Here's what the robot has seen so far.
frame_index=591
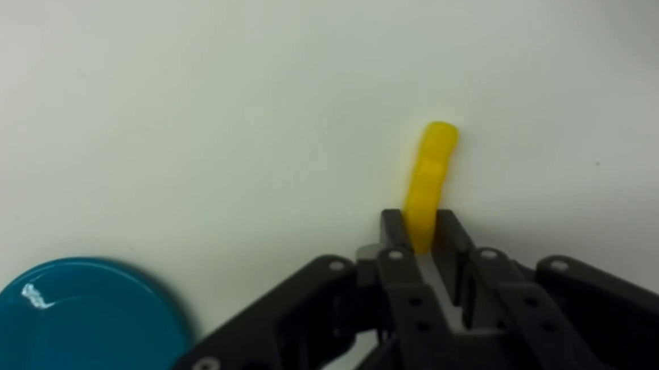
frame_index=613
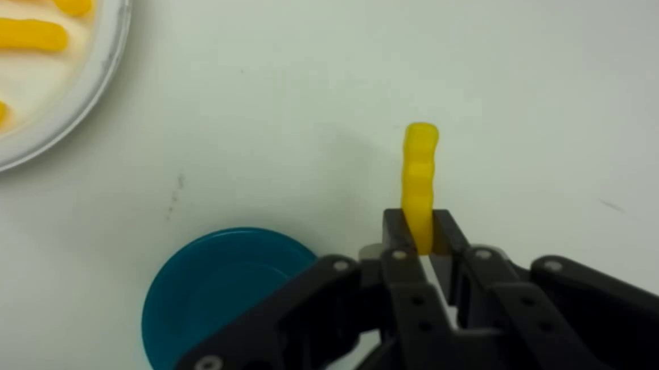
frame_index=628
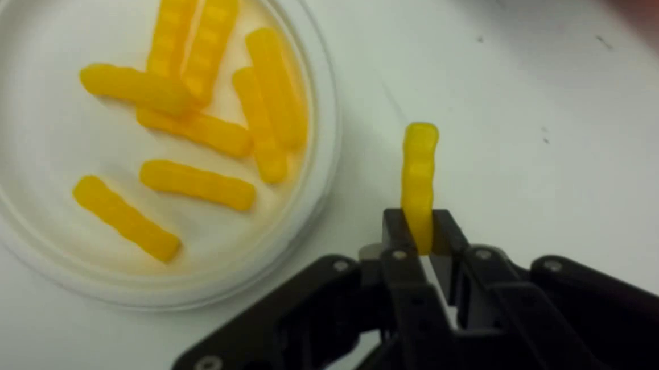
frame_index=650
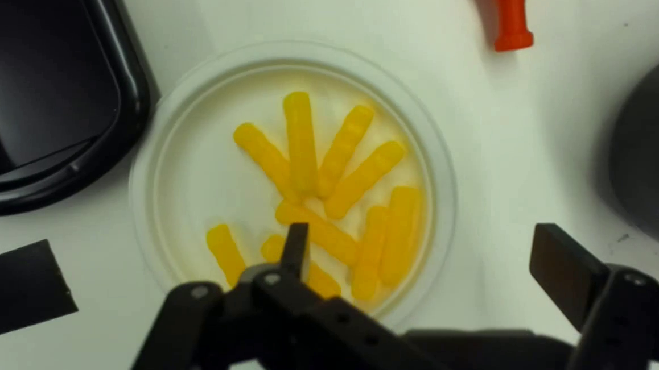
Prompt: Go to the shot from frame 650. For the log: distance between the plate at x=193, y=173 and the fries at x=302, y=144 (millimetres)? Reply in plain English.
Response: approx 67 mm

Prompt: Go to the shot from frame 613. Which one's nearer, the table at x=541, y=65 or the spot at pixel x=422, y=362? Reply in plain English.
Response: The spot at pixel x=422, y=362 is closer to the camera.

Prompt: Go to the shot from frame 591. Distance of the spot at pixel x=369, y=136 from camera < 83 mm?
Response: No.

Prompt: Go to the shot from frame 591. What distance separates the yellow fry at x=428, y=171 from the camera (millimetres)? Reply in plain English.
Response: 157 mm, roughly.

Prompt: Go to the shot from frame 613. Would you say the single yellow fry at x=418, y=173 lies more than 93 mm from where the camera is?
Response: Yes.

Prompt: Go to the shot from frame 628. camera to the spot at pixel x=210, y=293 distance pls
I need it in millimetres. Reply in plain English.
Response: Maybe 211 mm.

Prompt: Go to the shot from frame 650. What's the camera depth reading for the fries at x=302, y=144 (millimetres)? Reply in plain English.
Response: About 220 mm.

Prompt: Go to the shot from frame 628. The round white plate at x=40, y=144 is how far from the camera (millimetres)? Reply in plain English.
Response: That's 200 mm.

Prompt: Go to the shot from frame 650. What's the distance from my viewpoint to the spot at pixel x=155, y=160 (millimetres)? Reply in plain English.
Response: It's about 234 mm away.

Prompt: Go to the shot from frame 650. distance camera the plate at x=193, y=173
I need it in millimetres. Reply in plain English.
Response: 239 mm.

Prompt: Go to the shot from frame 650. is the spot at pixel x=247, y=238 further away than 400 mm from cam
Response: No.

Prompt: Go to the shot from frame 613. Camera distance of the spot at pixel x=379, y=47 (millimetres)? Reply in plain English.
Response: I'd say 208 mm.

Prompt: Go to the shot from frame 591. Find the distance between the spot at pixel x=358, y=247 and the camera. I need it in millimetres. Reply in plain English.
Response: It's about 175 mm away.

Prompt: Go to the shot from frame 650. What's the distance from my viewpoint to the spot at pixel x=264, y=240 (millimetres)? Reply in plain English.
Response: I'd say 244 mm.

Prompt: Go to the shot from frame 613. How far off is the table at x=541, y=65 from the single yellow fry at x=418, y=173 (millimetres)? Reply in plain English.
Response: Around 108 mm.

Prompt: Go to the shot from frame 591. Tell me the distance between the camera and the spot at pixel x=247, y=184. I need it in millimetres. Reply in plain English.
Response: About 175 mm.

